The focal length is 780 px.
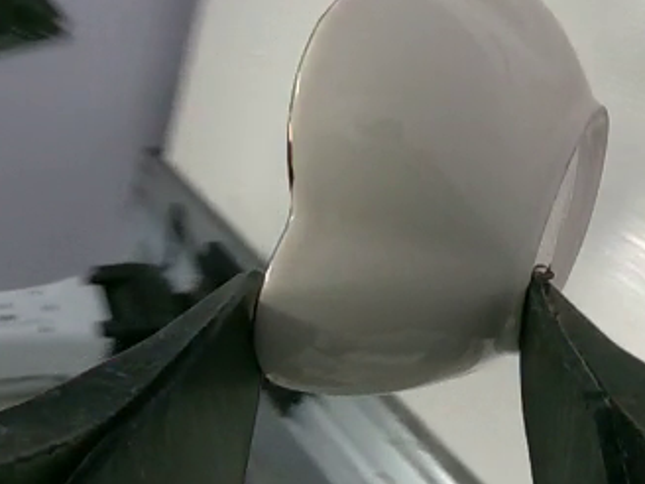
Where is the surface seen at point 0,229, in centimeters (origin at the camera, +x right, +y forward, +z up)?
(-34.5, 88.3, 1.5)

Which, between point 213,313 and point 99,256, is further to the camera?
point 99,256

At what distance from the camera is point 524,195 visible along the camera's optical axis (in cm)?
12.9

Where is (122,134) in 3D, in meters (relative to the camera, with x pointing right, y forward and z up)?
(-0.222, 0.898, 0.122)

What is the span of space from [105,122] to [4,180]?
11.8 centimetres

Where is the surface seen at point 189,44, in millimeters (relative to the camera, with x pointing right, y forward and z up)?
(-148, 882, 223)

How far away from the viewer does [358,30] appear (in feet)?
0.41

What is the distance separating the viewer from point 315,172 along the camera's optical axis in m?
0.13

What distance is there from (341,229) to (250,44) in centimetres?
64.7

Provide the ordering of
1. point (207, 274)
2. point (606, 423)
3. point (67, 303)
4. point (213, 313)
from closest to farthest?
1. point (606, 423)
2. point (213, 313)
3. point (67, 303)
4. point (207, 274)

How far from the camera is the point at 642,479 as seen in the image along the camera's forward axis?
0.06 m

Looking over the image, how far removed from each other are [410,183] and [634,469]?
2.66 inches

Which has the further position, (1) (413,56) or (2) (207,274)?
(2) (207,274)

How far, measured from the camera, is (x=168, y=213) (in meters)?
0.87

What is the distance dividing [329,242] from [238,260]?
0.62 meters

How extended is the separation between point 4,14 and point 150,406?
16.7 cm

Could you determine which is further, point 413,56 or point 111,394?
point 413,56

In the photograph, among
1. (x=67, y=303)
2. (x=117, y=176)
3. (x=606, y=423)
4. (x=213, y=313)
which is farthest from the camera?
(x=117, y=176)

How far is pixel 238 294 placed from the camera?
0.445 ft

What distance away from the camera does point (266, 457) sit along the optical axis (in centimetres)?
71.0

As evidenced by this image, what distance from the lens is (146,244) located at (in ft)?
3.01

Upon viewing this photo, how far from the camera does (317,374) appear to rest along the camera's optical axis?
0.453 ft
